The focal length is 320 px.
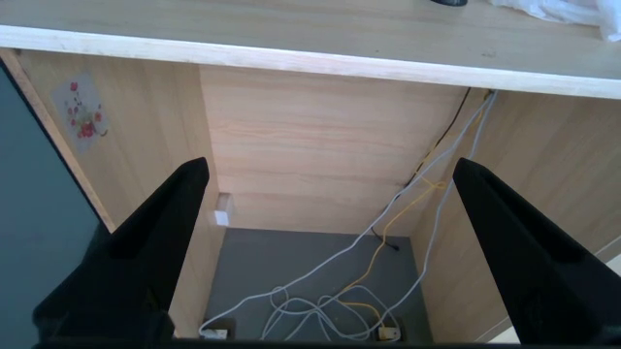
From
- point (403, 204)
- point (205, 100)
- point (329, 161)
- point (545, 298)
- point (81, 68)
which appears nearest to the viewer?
point (545, 298)

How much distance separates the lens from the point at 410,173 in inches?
41.60

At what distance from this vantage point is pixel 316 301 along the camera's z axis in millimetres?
1112

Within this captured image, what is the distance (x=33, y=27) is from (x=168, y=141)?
40.9 centimetres

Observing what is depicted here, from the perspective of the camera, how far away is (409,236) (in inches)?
50.54

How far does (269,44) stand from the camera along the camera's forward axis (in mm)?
251

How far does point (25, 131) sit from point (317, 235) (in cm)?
102.0

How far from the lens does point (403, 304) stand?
1127 mm

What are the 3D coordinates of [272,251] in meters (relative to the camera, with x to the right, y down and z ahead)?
(-0.149, 0.264, 1.215)

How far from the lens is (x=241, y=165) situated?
1.03 m

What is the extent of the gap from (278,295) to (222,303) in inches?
7.48

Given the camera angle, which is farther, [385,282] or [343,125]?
[385,282]

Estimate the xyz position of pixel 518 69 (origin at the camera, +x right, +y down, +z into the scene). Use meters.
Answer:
(0.168, -0.092, 0.262)

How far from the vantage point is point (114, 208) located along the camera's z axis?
46.0cm

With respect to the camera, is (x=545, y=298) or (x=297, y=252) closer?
(x=545, y=298)

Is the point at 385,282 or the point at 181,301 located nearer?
the point at 181,301

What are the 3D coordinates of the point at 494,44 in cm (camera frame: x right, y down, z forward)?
(17.8, -13.4, 31.4)

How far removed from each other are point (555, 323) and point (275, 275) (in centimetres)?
113.9

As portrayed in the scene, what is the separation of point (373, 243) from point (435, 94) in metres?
0.63

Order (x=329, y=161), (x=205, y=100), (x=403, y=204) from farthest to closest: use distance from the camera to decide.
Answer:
(x=403, y=204) → (x=329, y=161) → (x=205, y=100)

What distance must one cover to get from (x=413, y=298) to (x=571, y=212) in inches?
26.17

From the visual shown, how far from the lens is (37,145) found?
360 millimetres

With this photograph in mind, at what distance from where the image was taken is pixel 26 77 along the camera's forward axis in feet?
0.96
